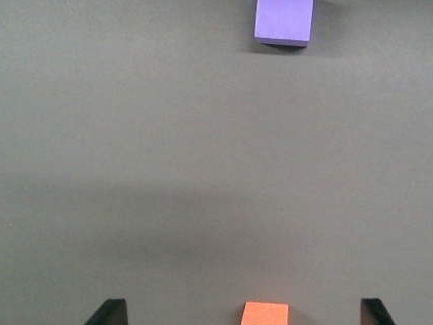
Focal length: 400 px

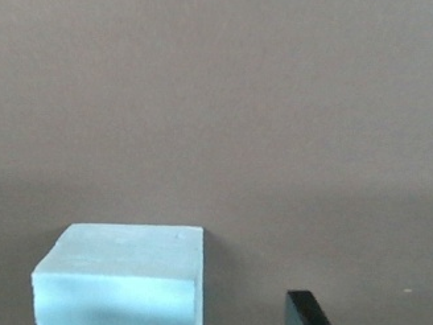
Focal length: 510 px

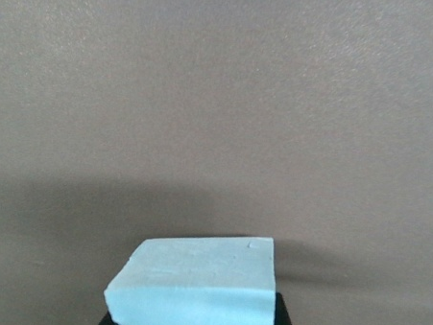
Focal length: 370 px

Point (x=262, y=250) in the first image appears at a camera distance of 545mm.
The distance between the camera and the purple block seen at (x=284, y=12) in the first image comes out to 436mm.
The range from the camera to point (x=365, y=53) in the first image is 477mm.
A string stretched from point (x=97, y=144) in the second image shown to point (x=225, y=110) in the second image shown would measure 61mm.
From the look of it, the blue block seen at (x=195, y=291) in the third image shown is 119mm from the camera.
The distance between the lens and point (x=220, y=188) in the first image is 542mm.
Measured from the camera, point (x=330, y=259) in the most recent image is 200mm away.
